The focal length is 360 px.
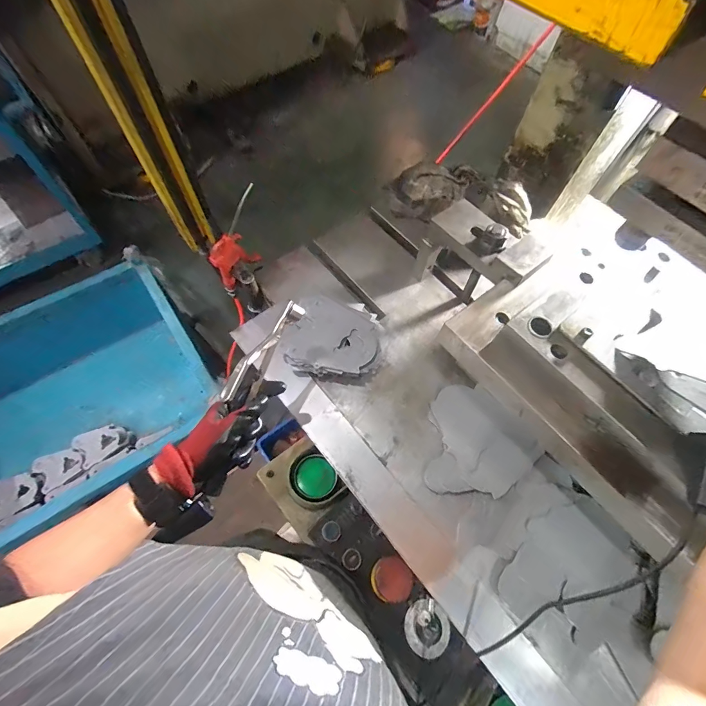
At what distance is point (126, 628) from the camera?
8.43 inches

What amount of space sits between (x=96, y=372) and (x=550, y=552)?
1.758 m

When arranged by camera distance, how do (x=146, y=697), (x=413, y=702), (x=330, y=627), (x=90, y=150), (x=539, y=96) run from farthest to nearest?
(x=90, y=150), (x=539, y=96), (x=413, y=702), (x=330, y=627), (x=146, y=697)

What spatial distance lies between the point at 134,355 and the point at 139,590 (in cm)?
155.4

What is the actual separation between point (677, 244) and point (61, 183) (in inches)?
113.84

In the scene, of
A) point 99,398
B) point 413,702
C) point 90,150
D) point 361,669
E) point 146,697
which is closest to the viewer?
point 146,697

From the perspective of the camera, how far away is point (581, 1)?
15.6 centimetres

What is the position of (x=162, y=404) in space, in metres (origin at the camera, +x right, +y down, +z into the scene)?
(-0.753, 0.203, 1.426)

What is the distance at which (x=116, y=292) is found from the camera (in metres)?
1.404

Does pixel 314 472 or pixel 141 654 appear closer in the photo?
pixel 141 654

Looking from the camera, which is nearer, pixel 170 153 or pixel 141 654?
pixel 141 654

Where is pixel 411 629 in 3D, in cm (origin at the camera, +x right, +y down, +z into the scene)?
(8.5, 40.6, 52.8)

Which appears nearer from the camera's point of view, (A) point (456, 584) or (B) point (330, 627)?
(B) point (330, 627)

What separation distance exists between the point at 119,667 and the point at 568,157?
37.31 inches

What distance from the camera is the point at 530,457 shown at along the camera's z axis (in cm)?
55.0

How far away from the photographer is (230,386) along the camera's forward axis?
1.458 feet

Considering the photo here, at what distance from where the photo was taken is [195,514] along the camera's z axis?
1.410ft

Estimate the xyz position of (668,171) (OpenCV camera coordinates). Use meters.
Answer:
(0.211, -0.121, 0.241)

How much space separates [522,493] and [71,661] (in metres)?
0.522

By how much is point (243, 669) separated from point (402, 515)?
0.347 metres

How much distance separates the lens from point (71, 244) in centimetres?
174.6

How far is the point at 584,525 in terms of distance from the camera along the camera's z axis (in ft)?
1.672

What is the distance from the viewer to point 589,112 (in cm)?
65.8
